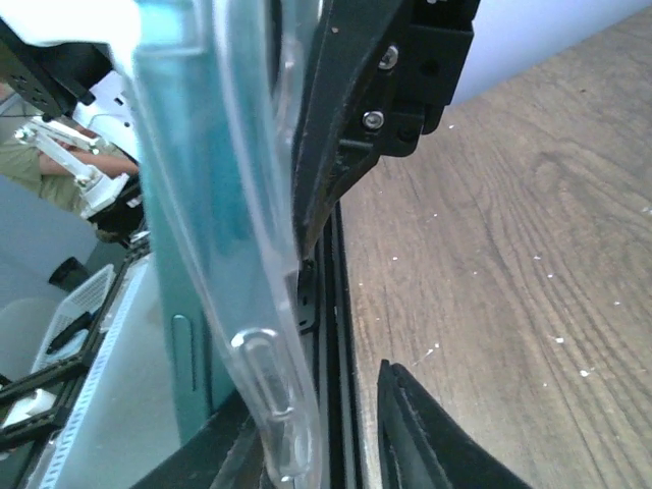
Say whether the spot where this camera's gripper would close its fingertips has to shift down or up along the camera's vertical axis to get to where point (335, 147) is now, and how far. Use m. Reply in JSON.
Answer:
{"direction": "up", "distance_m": 0.056}

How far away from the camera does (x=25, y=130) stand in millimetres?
1210

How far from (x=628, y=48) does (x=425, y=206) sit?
1.133ft

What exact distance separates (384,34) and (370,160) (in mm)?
49

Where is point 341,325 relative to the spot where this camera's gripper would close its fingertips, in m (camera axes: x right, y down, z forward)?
(0.020, 0.065, 0.394)

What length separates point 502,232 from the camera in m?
0.447

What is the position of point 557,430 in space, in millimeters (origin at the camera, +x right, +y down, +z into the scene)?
(180, 143, 303)

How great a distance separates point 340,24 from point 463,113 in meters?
0.608

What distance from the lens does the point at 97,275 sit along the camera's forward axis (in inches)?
53.13

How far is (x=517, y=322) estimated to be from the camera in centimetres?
37.3

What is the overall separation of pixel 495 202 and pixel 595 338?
0.661 ft

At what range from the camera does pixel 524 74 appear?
61.7cm

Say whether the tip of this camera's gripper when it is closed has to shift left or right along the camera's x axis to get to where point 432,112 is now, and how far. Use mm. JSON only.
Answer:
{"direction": "right", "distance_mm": 39}

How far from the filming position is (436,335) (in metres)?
0.409

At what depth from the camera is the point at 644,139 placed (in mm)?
428

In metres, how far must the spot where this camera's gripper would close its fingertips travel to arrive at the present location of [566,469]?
0.288

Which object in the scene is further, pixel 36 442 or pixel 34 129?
pixel 34 129

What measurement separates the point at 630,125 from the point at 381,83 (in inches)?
18.52

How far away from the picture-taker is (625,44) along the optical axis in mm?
540

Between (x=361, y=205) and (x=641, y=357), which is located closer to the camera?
(x=641, y=357)

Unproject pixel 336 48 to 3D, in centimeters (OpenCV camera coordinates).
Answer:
(0.3, -4.5, 9.1)

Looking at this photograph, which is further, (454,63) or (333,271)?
(333,271)

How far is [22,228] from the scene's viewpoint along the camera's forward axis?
3226mm

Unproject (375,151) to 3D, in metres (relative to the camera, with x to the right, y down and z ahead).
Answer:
(0.018, -0.032, 0.138)

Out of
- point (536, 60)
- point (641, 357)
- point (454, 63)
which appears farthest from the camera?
point (536, 60)

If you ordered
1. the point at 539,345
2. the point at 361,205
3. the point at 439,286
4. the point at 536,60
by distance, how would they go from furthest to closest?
the point at 536,60 → the point at 361,205 → the point at 439,286 → the point at 539,345

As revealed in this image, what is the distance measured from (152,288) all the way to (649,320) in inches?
31.30
